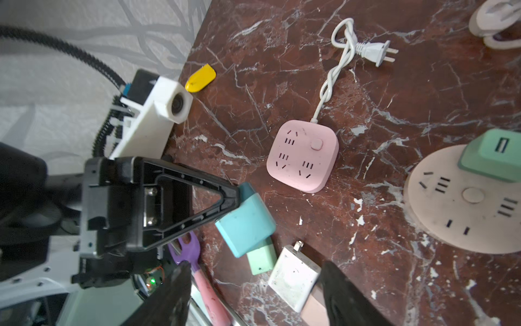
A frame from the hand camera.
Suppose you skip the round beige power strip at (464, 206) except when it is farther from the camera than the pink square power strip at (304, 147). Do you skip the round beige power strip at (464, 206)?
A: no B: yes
B
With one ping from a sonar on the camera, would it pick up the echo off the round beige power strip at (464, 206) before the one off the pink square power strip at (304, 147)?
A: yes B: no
A
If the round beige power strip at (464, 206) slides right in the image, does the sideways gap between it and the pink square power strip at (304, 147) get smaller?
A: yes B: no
B
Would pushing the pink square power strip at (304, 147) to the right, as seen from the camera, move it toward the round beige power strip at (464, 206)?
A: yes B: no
A
